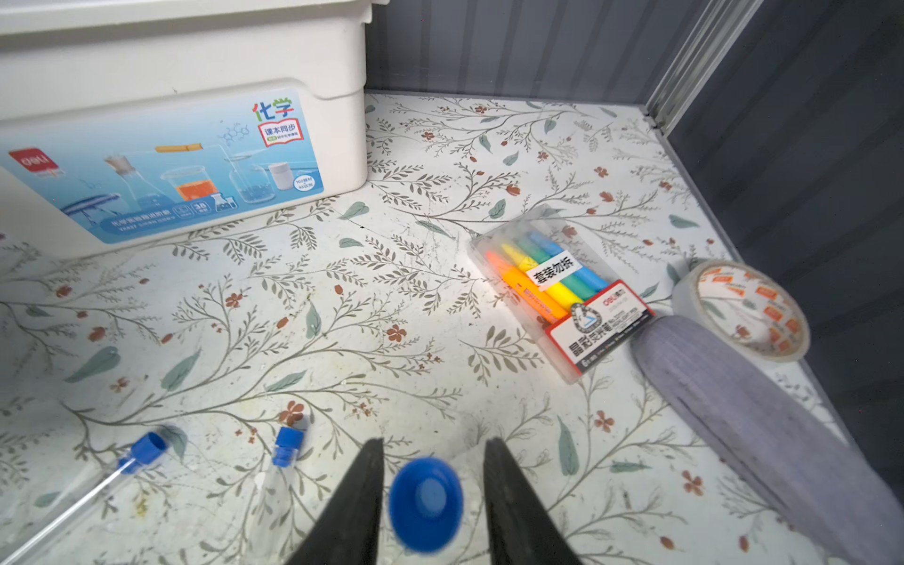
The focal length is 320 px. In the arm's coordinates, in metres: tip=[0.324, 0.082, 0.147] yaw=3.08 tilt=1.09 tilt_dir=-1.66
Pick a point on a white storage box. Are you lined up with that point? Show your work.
White storage box: pixel (196, 73)
Spot straight below the gripper: (431, 456)
Error right in the picture ≈ -0.144 m
Error up in the picture ≈ 0.194 m
Picture right, in the arm's axes = (cos(yaw), sin(yaw)) = (cos(3.08), sin(3.08)) = (-0.998, 0.062)
Picture up, in the arm's axes = (-sin(yaw), cos(yaw)) = (-0.062, -0.998)
Move = error right × picture right + error up × picture up = -0.144 × (-0.998, 0.062) + 0.194 × (-0.062, -0.998) = (0.132, -0.203) m
Goal = tip + move = (0.324, 0.082) + (0.132, -0.203) = (0.456, -0.121) m
Length of the move = √(0.132² + (-0.203)²) = 0.242 m
Lined up (within 0.02 m)? 0.242 ≥ 0.02, so no
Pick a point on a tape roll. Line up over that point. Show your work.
Tape roll: pixel (749, 309)
Spot straight below the gripper: (431, 456)
Error right in the picture ≈ 0.301 m
Error up in the picture ≈ 0.129 m
Picture right, in the arm's axes = (cos(yaw), sin(yaw)) = (cos(3.08), sin(3.08)) = (-0.998, 0.062)
Picture up, in the arm's axes = (-sin(yaw), cos(yaw)) = (-0.062, -0.998)
Move = error right × picture right + error up × picture up = 0.301 × (-0.998, 0.062) + 0.129 × (-0.062, -0.998) = (-0.308, -0.110) m
Goal = tip + move = (0.324, 0.082) + (-0.308, -0.110) = (0.016, -0.028) m
Length of the move = √((-0.308)² + (-0.110)²) = 0.327 m
Lined up before moving (within 0.02 m)? 0.327 ≥ 0.02, so no
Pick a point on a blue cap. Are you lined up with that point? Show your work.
Blue cap: pixel (425, 504)
Spot straight below the gripper: (431, 456)
Error right in the picture ≈ -0.002 m
Error up in the picture ≈ -0.011 m
Picture right, in the arm's axes = (cos(yaw), sin(yaw)) = (cos(3.08), sin(3.08)) = (-0.998, 0.062)
Picture up, in the arm's axes = (-sin(yaw), cos(yaw)) = (-0.062, -0.998)
Move = error right × picture right + error up × picture up = -0.002 × (-0.998, 0.062) + (-0.011) × (-0.062, -0.998) = (0.003, 0.011) m
Goal = tip + move = (0.324, 0.082) + (0.003, 0.011) = (0.327, 0.093) m
Length of the move = √(0.003² + 0.011²) = 0.011 m
Lined up (within 0.02 m)? 0.011 < 0.02, so yes
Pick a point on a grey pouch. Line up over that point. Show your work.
Grey pouch: pixel (743, 406)
Spot straight below the gripper: (431, 456)
Error right in the picture ≈ 0.209 m
Error up in the picture ≈ 0.039 m
Picture right, in the arm's axes = (cos(yaw), sin(yaw)) = (cos(3.08), sin(3.08)) = (-0.998, 0.062)
Picture up, in the arm's axes = (-sin(yaw), cos(yaw)) = (-0.062, -0.998)
Move = error right × picture right + error up × picture up = 0.209 × (-0.998, 0.062) + 0.039 × (-0.062, -0.998) = (-0.211, -0.026) m
Goal = tip + move = (0.324, 0.082) + (-0.211, -0.026) = (0.113, 0.056) m
Length of the move = √((-0.211)² + (-0.026)²) = 0.213 m
Lined up before moving (within 0.02 m)? 0.213 ≥ 0.02, so no
